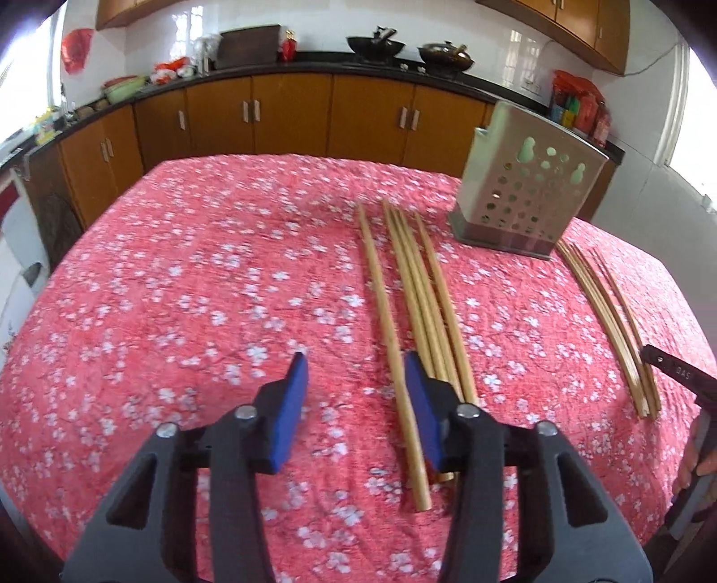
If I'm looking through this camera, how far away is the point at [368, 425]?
0.127m
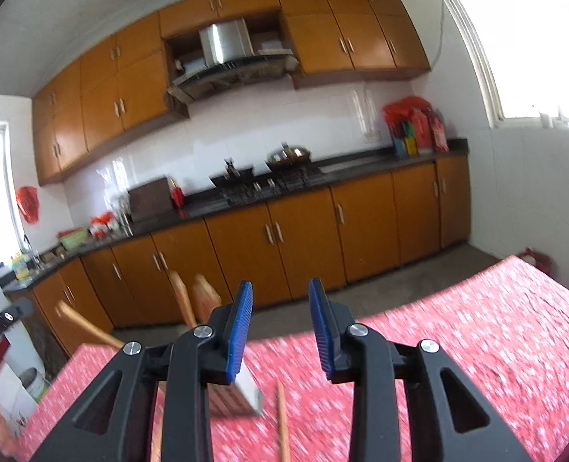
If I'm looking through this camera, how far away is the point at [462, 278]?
1.212m
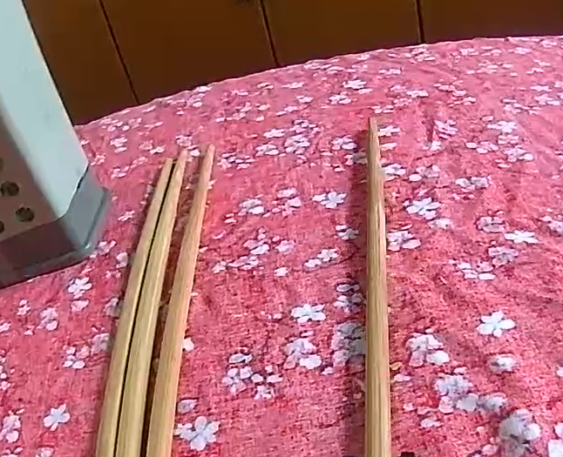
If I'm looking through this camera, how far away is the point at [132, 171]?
0.279m
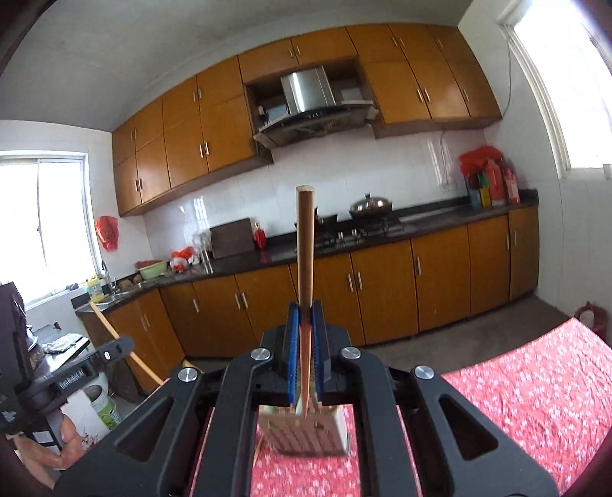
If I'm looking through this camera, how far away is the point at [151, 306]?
1.478m
